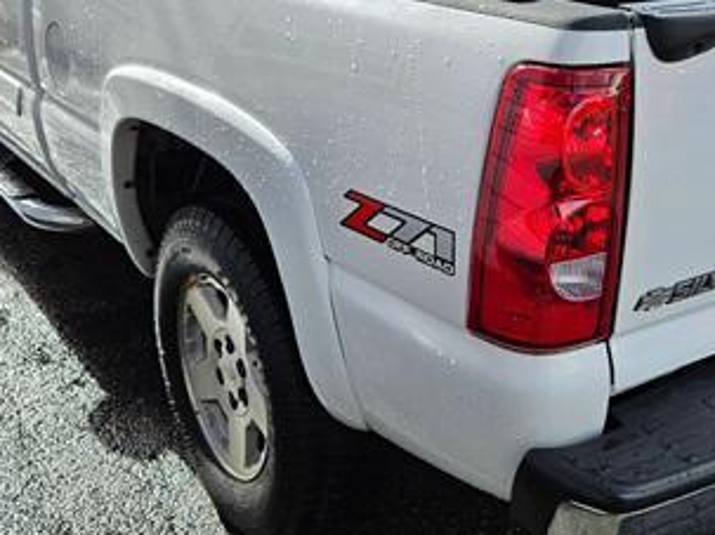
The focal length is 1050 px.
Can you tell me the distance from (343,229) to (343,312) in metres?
0.16

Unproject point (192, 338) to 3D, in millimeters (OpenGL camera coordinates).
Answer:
(-420, -179, -2837)

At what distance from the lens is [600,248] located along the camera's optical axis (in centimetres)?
165

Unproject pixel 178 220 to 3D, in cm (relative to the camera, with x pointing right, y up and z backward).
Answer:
(-43, 12, -267)

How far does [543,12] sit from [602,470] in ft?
2.41

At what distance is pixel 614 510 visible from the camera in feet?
5.42

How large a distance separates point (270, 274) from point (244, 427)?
0.46 m

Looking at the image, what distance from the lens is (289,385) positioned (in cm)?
232

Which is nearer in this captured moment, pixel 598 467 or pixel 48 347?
pixel 598 467

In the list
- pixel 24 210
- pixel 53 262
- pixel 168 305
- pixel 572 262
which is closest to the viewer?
pixel 572 262

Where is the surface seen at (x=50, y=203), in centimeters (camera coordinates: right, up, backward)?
(-105, 23, -383)

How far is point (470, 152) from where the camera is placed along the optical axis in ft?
5.48

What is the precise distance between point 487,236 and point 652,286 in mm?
304

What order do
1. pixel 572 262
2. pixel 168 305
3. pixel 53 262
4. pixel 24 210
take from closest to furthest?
pixel 572 262 < pixel 168 305 < pixel 24 210 < pixel 53 262

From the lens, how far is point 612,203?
5.35ft

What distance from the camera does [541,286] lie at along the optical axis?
1.66 m

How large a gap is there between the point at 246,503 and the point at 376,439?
1.40ft

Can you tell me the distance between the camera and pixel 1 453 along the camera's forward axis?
3.16 meters

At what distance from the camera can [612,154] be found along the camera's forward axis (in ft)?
5.25

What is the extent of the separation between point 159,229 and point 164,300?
1.03ft

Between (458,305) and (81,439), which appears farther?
(81,439)

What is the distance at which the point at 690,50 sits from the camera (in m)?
1.60

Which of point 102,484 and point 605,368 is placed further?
point 102,484
